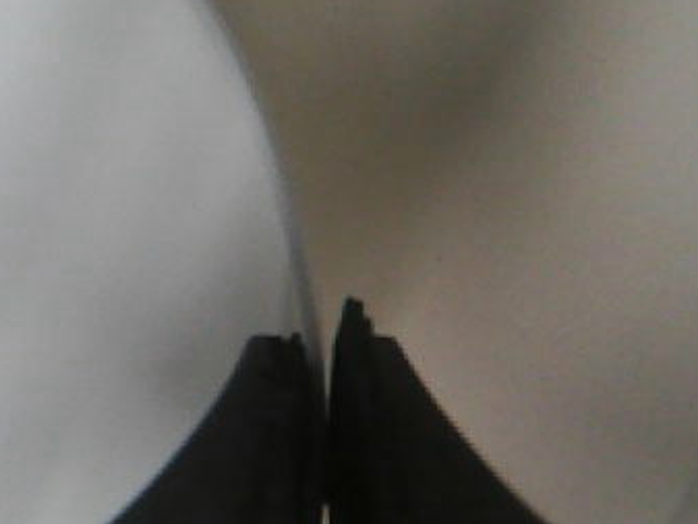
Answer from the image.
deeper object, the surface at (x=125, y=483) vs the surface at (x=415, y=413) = The surface at (x=125, y=483).
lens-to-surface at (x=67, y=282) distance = 6.6 in.
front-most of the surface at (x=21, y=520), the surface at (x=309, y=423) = The surface at (x=309, y=423).
